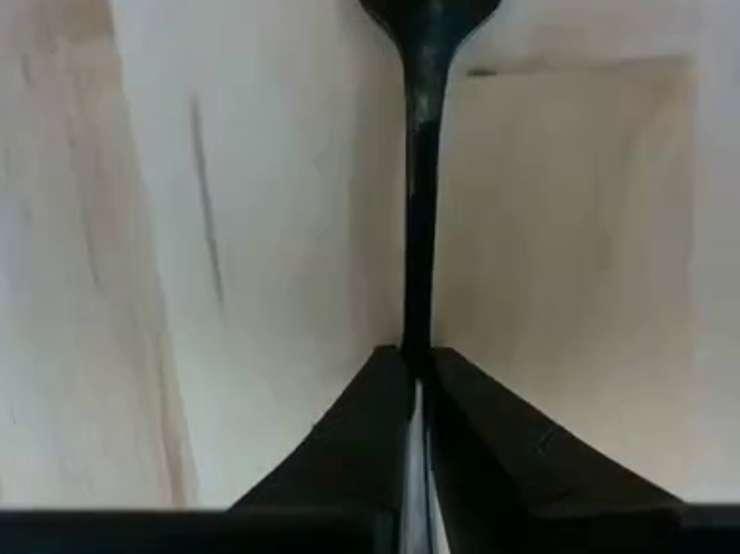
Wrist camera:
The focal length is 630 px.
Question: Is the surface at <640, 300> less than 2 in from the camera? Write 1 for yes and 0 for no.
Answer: 0

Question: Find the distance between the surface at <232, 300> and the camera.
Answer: Approx. 3.8 in.

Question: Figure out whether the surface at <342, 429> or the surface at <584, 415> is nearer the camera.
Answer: The surface at <342, 429>.

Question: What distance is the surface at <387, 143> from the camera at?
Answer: Approx. 3.4 in.

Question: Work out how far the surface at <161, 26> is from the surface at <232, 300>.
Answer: Approx. 1.6 in.

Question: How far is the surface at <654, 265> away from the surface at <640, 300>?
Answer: Approx. 0.2 in.

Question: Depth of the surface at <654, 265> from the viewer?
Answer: Approx. 3.5 in.

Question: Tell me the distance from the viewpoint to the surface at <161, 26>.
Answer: Approx. 3.4 in.

